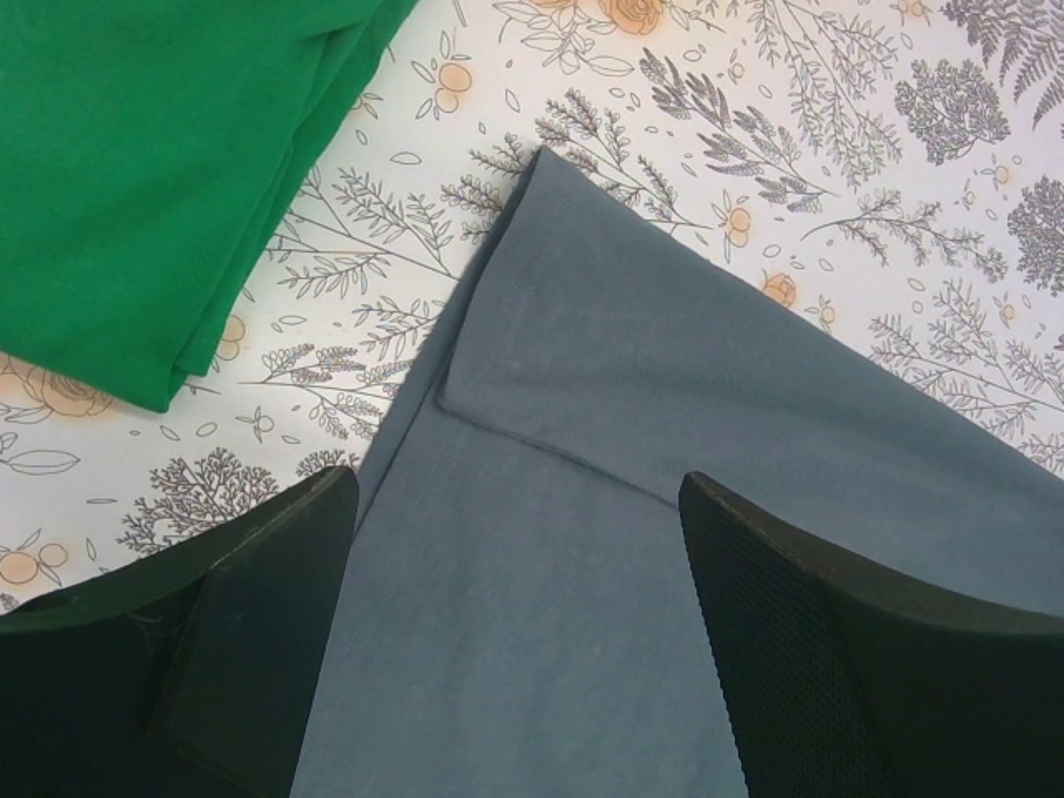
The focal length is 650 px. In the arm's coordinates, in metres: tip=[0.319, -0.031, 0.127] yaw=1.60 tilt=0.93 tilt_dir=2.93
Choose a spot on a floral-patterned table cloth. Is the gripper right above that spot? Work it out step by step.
Floral-patterned table cloth: pixel (858, 153)
Spot straight below the gripper: (428, 454)
Offset right in the image ≈ 0.205 m
Offset up in the image ≈ 0.144 m
Image right, in the arm's axes = (cos(yaw), sin(yaw)) = (cos(1.60), sin(1.60)) = (-0.029, 1.000)
Image up, in the arm's axes = (-sin(yaw), cos(yaw)) = (-1.000, -0.029)
Move = offset right × image right + offset up × image up = 0.205 × (-0.029, 1.000) + 0.144 × (-1.000, -0.029) = (-0.150, 0.201) m
Goal = tip + move = (0.319, -0.031) + (-0.150, 0.201) = (0.169, 0.170) m
Distance to move = √((-0.150)² + 0.201²) = 0.251 m
Lined up (within 0.02 m)? 0.251 ≥ 0.02, so no
